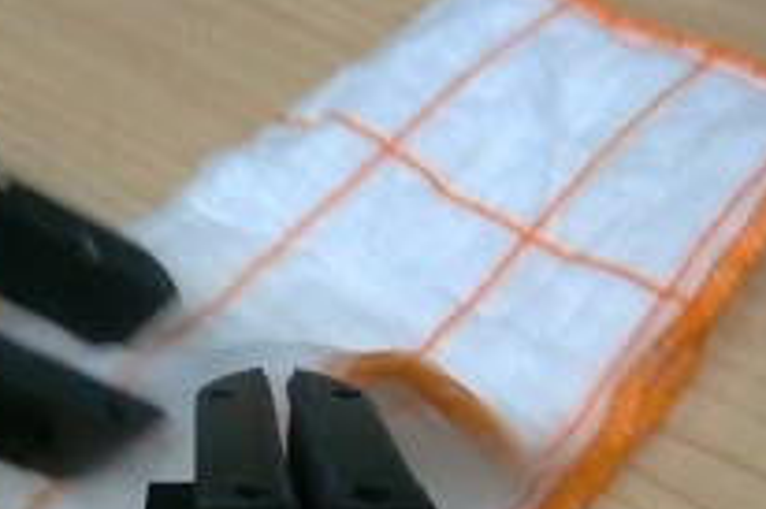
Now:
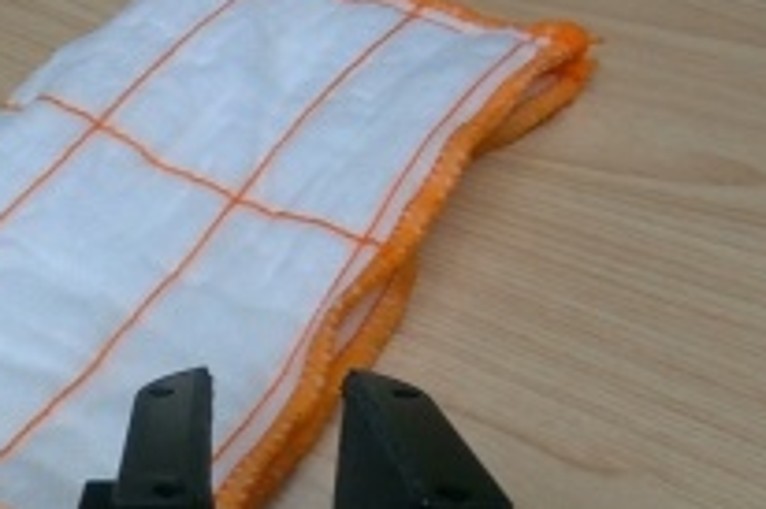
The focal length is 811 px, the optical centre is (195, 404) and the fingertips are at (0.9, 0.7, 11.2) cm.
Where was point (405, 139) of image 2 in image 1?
[711, 195]
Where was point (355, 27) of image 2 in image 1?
[642, 74]
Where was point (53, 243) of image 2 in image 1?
[349, 260]
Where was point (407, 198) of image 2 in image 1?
[714, 256]
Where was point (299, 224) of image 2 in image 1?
[596, 270]
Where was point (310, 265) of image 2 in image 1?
[610, 312]
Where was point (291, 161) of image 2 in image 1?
[586, 205]
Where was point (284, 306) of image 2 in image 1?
[584, 349]
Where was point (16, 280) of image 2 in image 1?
[315, 292]
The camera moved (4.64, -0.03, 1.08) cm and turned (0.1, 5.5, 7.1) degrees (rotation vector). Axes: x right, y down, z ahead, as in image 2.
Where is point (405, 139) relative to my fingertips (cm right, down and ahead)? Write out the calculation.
Same point in image 1: (711, 195)
Lens distortion: small
With the camera's turn undone = (711, 195) rotated by (-0.1, -5.5, -7.1) degrees = (580, 153)
Shift in x = 580 - 405 = 175 px
Pixels from centre = 580 - 195 = 385 px
Depth = (focal length * move right - pixels from centre * move ahead) / shift = (811 * 4.64 - 385 * 1.08) / 175 = (3763.04 - 415.8) / 175 = 3347.24 / 175 = 19.1 cm
Right of the camera = (x - centre x) * depth / focal length = (405 - 195) * 19.1 / 811 = 4.9 cm
Down from the camera = (y - centre y) * depth / focal length = (139 - 404) * 19.1 / 811 = -6.2 cm
From the fingertips = (right, down, depth) - fingertips = (4.9, -6.2, 19.1) - (0.9, 0.7, 11.2) = (4.0, -6.9, 7.9) cm
Between the fingers? no
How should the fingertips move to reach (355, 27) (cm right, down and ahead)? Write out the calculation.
Same point in image 1: (642, 74)
Lens distortion: small
With the camera's turn undone = (642, 74) rotated by (-0.1, -5.5, -7.1) degrees = (504, 44)
Shift in x = 504 - 355 = 149 px
Pixels from centre = 504 - 195 = 309 px
Depth = (focal length * move right - pixels from centre * move ahead) / shift = (811 * 4.64 - 309 * 1.08) / 149 = (3763.04 - 333.72) / 149 = 3429.32 / 149 = 23.0 cm
Right of the camera = (x - centre x) * depth / focal length = (355 - 195) * 23.0 / 811 = 4.5 cm
Down from the camera = (y - centre y) * depth / focal length = (27 - 404) * 23.0 / 811 = -10.7 cm
From the fingertips = (right, down, depth) - fingertips = (4.5, -10.7, 23.0) - (0.9, 0.7, 11.2) = (3.6, -11.4, 11.8) cm
Between the fingers? no
